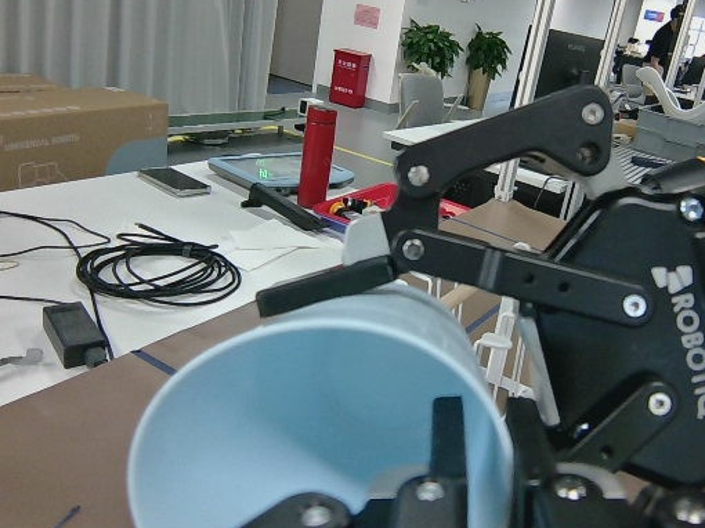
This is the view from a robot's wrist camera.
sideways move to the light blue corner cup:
2.2 in to the left
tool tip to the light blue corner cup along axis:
1.6 in
